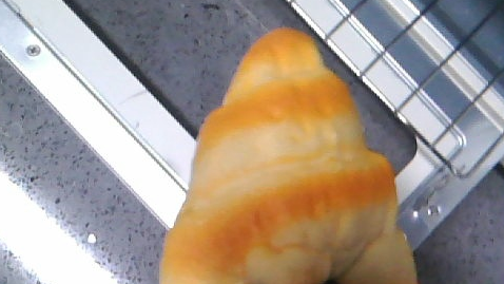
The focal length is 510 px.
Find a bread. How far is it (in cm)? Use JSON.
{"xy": [290, 208], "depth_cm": 11.2}
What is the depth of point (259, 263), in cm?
11.0
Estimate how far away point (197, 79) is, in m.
0.301
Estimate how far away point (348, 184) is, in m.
0.123
